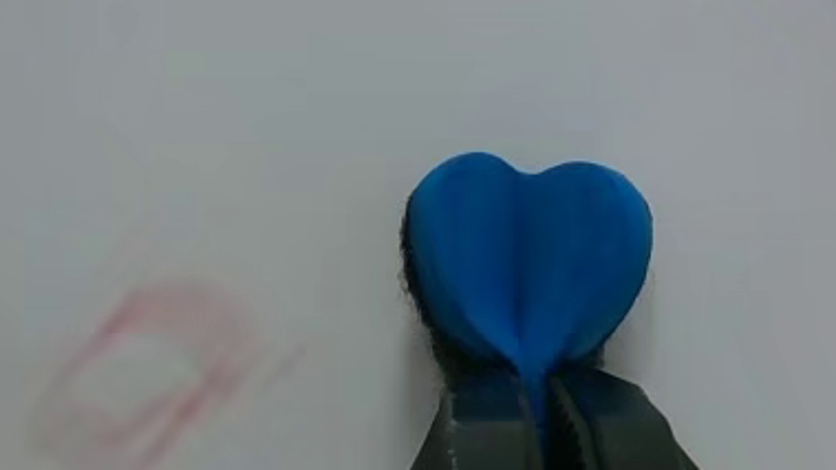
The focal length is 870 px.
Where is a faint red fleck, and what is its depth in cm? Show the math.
Location: (210, 332)
Edges: (71, 466), (228, 296)
Apparent span = √((228 − 71)² + (466 − 296)²) = 231 px
True span ≈ 3.2 cm
Depth = focal length × true span ÷ apparent span = 870 × 3.2 ÷ 231 = 12.1 cm
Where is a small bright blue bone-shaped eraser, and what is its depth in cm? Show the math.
Location: (528, 259)
Edges: (422, 183), (622, 316)
Apparent span = √((622 − 422)² + (316 − 183)²) = 240 px
True span ≈ 2.8 cm
Depth = focal length × true span ÷ apparent span = 870 × 2.8 ÷ 240 = 10.2 cm
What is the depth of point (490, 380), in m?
0.093
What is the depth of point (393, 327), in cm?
11.6
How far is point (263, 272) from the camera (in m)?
0.117
